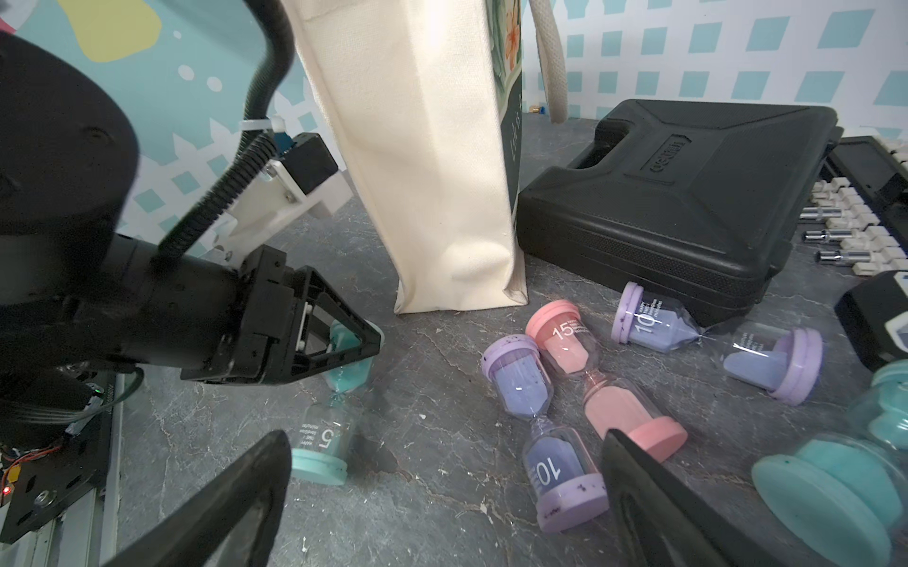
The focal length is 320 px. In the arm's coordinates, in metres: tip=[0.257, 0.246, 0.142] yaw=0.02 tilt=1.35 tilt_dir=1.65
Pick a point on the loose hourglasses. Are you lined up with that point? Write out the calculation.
Loose hourglasses: pixel (540, 426)
Where the gripper would land if lowered straight down: (504, 561)
Offset right in the image ≈ 0.033 m
Offset up in the image ≈ 0.052 m
Image right, in the arm's axes = (cos(yaw), sin(yaw)) = (cos(0.02), sin(0.02)) = (1.000, 0.020)
Image up, in the arm's axes = (-sin(yaw), cos(yaw)) = (-0.020, 1.000)
Move = offset right · image right + offset up · image up = 0.033 · (1.000, 0.020) + 0.052 · (-0.020, 1.000) = (0.032, 0.053) m
Goal = tip + move = (0.257, 0.246) + (0.032, 0.053) = (0.289, 0.299) m
Length of the move = √(0.032² + 0.053²) = 0.062 m
Lined up (within 0.02 m)? 0.062 ≥ 0.02, so no
